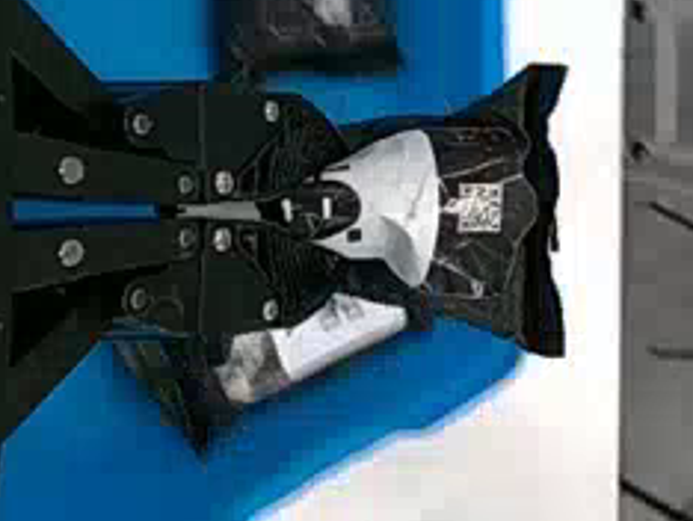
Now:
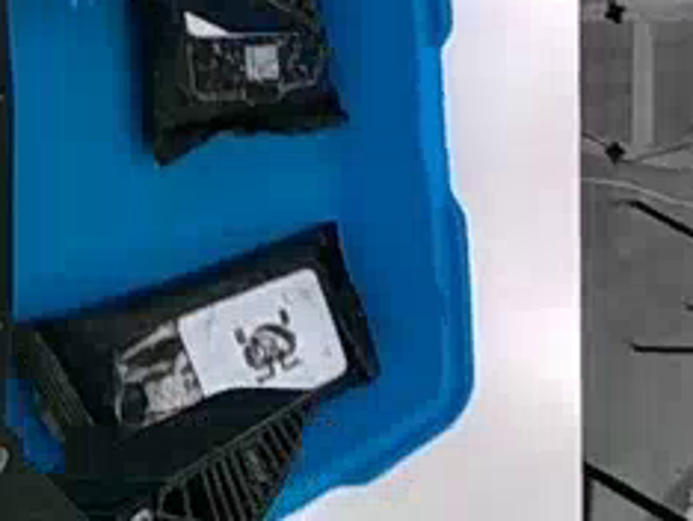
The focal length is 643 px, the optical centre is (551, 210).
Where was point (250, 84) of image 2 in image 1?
[322, 24]
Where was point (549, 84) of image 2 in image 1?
[594, 54]
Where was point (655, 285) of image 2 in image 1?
[673, 290]
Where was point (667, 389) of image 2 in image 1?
[685, 395]
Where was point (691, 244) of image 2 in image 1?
out of view
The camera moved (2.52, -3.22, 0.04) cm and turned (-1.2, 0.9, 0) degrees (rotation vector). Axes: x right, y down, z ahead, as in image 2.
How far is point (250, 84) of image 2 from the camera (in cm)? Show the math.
Same point in image 1: (322, 24)
Lens distortion: small
Without the rotation = (322, 24) rotated by (1.2, -0.9, 0) degrees = (309, 8)
Shift in y = 8 - 84 = -76 px
Pixels from centre = 8 - 210 = -202 px
Depth = (focal length * move down - pixels from centre * move ahead) / shift = (643 * (-3.22) - (-202) * 0.04) / (-76) = (-2070.46 - (-8.08)) / (-76) = -2062.38 / (-76) = 27.1 cm
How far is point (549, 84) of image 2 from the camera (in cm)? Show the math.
Same point in image 1: (594, 54)
Lens distortion: small
Without the rotation = (594, 54) rotated by (1.2, -0.9, 0) degrees = (584, 40)
Shift in y = 40 - 84 = -44 px
Pixels from centre = 40 - 210 = -170 px
Depth = (focal length * move down - pixels from centre * move ahead) / shift = (643 * (-3.22) - (-170) * 0.04) / (-44) = (-2070.46 - (-6.8)) / (-44) = -2063.66 / (-44) = 46.9 cm
